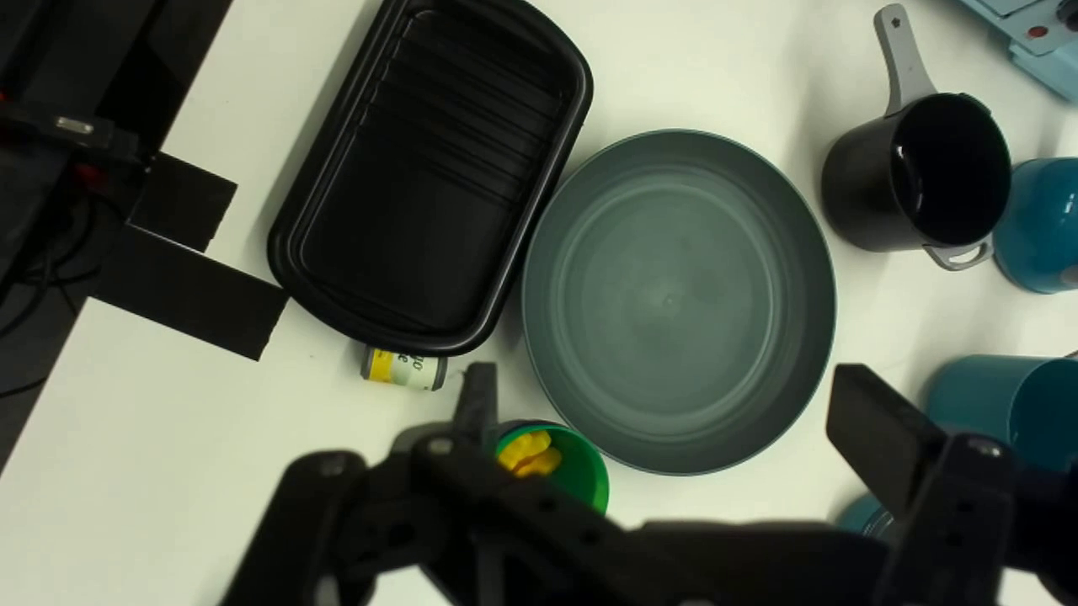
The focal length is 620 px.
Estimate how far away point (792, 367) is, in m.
0.49
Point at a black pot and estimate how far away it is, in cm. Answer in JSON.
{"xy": [917, 172], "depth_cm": 54.1}
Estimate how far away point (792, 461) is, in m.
0.51
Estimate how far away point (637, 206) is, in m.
0.47
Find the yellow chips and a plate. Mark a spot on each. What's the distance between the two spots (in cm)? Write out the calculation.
Yellow chips: pixel (528, 452), depth ~ 38.9 cm
Plate: pixel (670, 295), depth ~ 48.2 cm
Offset across the image ~ 14.8 cm
Depth offset = 48.2 - 38.9 = 9.3 cm
Total distance = sqrt(offset across the image**2 + depth offset**2) = sqrt(14.8**2 + 9.3**2) = 17.5 cm
